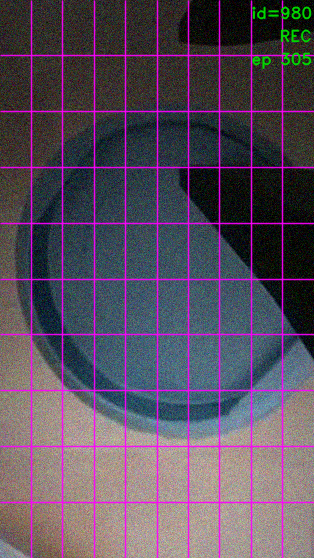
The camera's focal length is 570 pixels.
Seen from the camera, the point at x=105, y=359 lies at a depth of 126 millimetres.
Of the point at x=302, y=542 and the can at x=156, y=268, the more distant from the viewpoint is the point at x=302, y=542.
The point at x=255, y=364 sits 120 millimetres from the camera.
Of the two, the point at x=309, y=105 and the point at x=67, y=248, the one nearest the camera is the point at x=67, y=248.
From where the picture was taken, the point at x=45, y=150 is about 208 millimetres away.
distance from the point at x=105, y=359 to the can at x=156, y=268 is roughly 22 millimetres
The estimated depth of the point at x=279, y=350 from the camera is 119 millimetres.
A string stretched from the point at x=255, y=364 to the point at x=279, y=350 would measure 6 millimetres.
